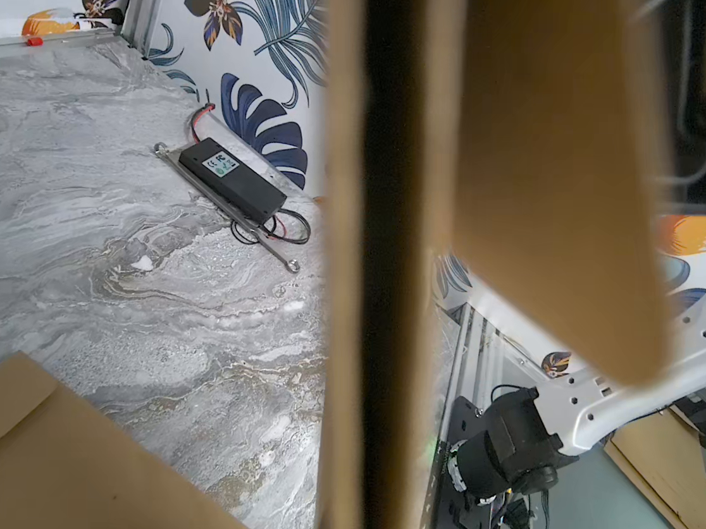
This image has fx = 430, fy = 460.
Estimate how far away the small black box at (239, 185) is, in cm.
56.8
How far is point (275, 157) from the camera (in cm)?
77.9
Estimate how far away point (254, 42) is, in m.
0.690
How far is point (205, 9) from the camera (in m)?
0.693
